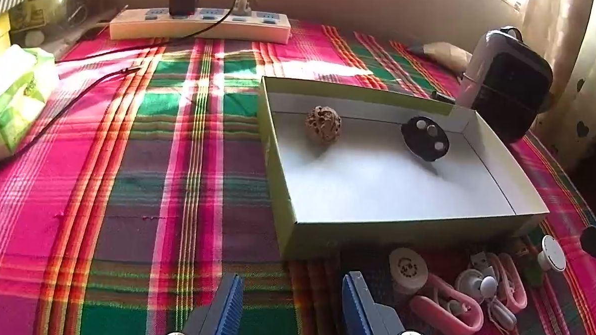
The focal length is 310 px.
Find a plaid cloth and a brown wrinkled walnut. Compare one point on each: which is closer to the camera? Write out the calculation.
Plaid cloth: pixel (95, 242), depth ≈ 15.2 cm
Brown wrinkled walnut: pixel (322, 123), depth ≈ 22.6 cm
Comparison: 15.2 < 22.6
Closer to the camera: plaid cloth
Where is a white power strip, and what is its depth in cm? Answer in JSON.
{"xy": [131, 24], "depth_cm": 32.4}
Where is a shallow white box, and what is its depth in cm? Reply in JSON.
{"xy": [361, 188], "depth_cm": 22.0}
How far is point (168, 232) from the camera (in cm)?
16.8
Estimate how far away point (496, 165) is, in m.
0.269
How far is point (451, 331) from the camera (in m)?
0.147
